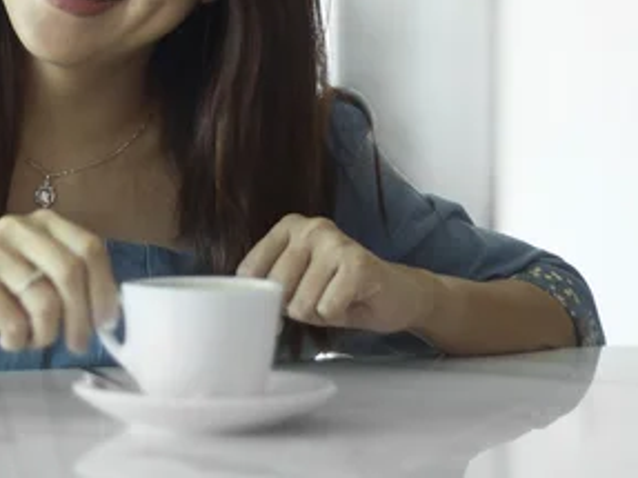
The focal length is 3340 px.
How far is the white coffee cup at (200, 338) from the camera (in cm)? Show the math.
Edges: (97, 332), (279, 332)
True size ≈ 9.1 cm
Size in pixels = 279 - 97 = 182 px
Distance from the camera = focal length * true size / size in pixels = 3340 * 9.1 / 182 = 167.0 cm
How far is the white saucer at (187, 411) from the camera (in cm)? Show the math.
Edges: (73, 393), (337, 391)
True size ≈ 13.1 cm
Size in pixels = sqrt((337 - 73)^2 + (393 - 391)^2) = 264 px
Distance from the camera = focal length * true size / size in pixels = 3340 * 13.1 / 264 = 165.7 cm
